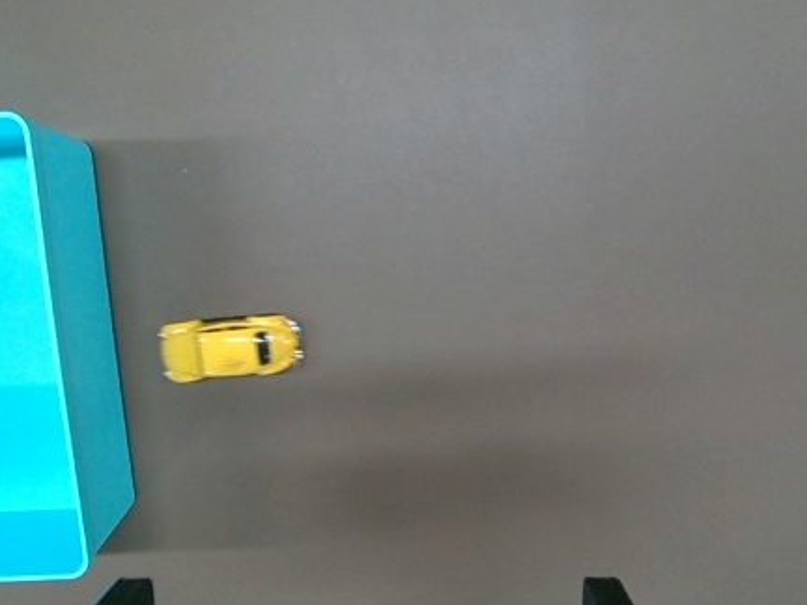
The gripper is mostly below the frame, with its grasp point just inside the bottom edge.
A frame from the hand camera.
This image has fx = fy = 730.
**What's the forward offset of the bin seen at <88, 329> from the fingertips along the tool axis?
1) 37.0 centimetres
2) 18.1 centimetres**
1

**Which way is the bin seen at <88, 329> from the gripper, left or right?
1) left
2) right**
1

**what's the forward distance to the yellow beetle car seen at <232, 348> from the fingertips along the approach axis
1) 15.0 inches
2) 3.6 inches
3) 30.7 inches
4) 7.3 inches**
1

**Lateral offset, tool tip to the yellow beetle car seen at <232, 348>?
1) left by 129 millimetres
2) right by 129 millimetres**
1

